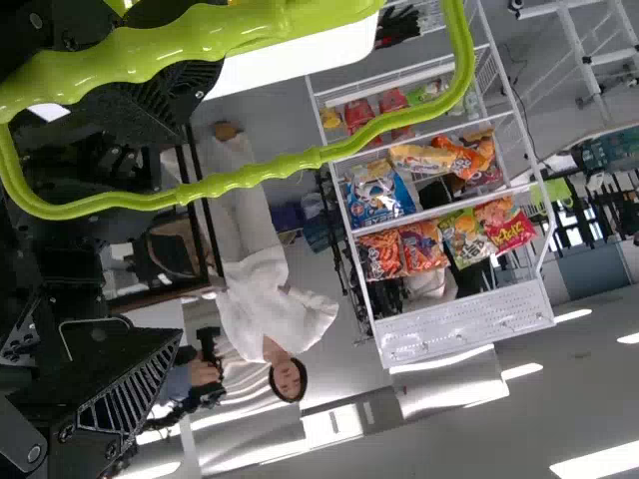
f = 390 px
Input: quick q: the spot at pixel column 422, row 152 under 0.8 m from the cam? Yes or no?
Output: no
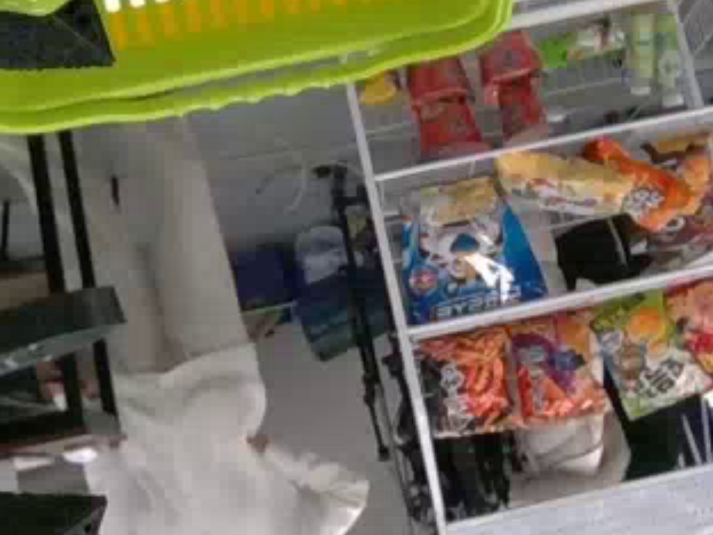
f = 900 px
Input: quick q: the spot at pixel column 243, row 398 under 1 m from the cam? Yes or no?
Output: no
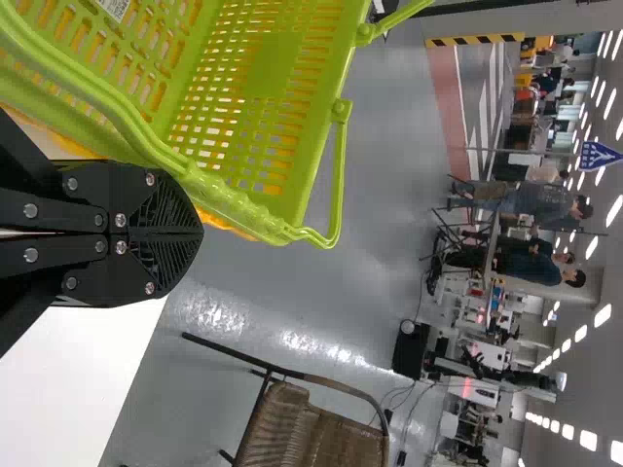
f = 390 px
Input: quick q: the spot at pixel column 326, row 216 under 4.3 m from the cam? Yes or no?
Output: yes
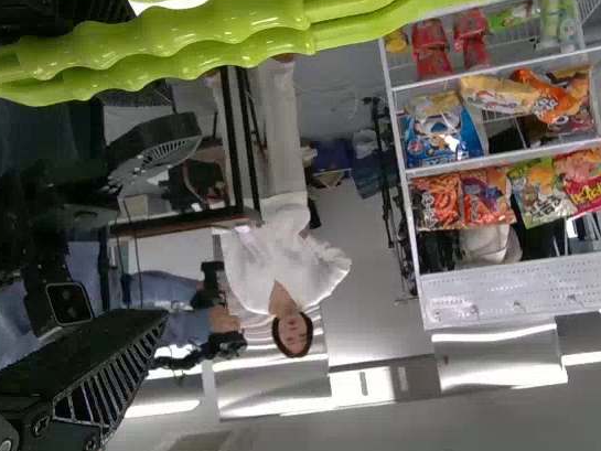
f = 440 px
Input: quick q: the spot at pixel column 469, row 254 under 2.1 m from the cam? Yes or no?
Output: no
